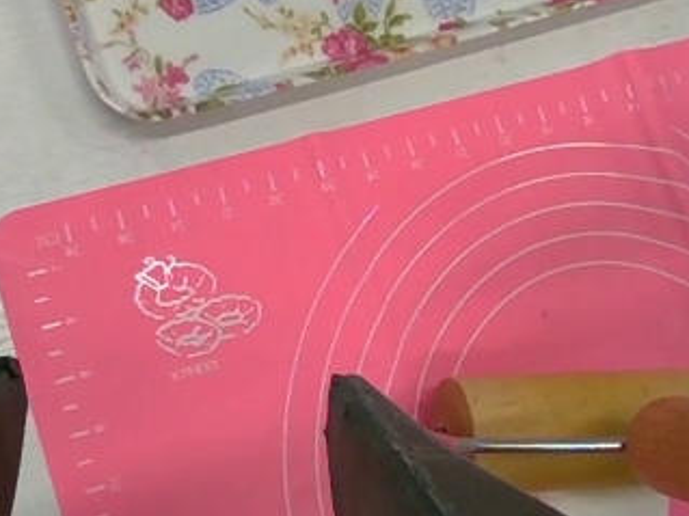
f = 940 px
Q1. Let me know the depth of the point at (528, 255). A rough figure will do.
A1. 38 cm.

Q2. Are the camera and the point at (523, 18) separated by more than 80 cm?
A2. No.

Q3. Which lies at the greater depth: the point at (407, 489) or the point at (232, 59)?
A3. The point at (232, 59).

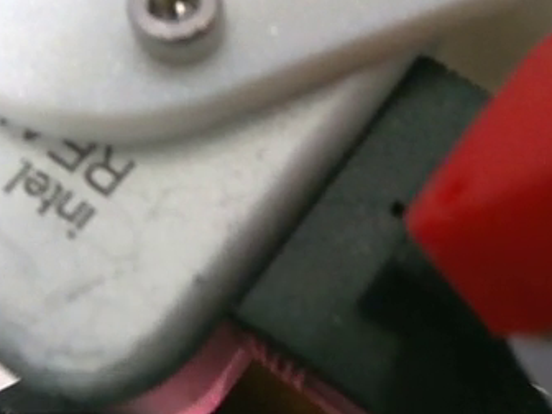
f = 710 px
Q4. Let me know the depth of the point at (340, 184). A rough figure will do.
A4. 5 cm.

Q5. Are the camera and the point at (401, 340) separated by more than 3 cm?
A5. Yes.

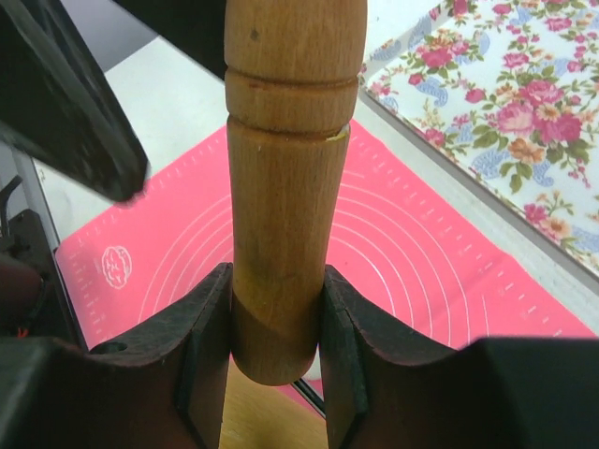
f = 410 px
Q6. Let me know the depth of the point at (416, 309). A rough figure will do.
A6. 29 cm.

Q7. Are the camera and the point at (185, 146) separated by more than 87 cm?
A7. No.

